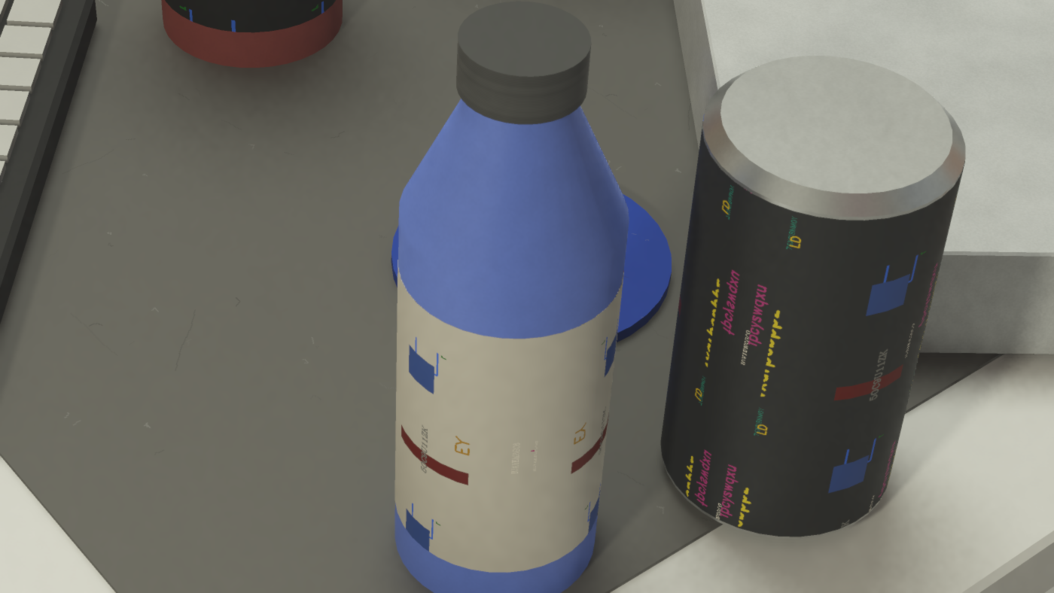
- Between the can at pixel column 805, row 291 and the spot at pixel column 377, row 408, how far is it? Use a full sentence.
- Measured in 3D, the distance from the spot at pixel column 377, row 408 to the can at pixel column 805, row 291 is 15.1 cm.
- Between the bottle at pixel column 507, row 316 and the spot at pixel column 241, row 471, how far is it? Use a full sentence.
- Measured in 3D, the distance from the spot at pixel column 241, row 471 to the bottle at pixel column 507, row 316 is 13.5 cm.
- Between the spot at pixel column 549, row 540 and the spot at pixel column 981, row 49, how far is it? Use a full sentence.
- Measured in 3D, the distance from the spot at pixel column 981, row 49 to the spot at pixel column 549, row 540 is 25.7 cm.
- Between the spot at pixel column 894, row 241 and the spot at pixel column 1038, row 385, how far is it? Use a full sentence.
- Measured in 3D, the distance from the spot at pixel column 1038, row 385 to the spot at pixel column 894, row 241 is 14.9 cm.
- Please report the distance between the lens and the can at pixel column 805, row 291. Use a full sentence.
- Measured from the camera, the can at pixel column 805, row 291 is 51.0 cm away.
- how far away is the bottle at pixel column 507, row 316 from the camera in this shot
Use a full sentence.
- The bottle at pixel column 507, row 316 is at a depth of 48.1 cm.
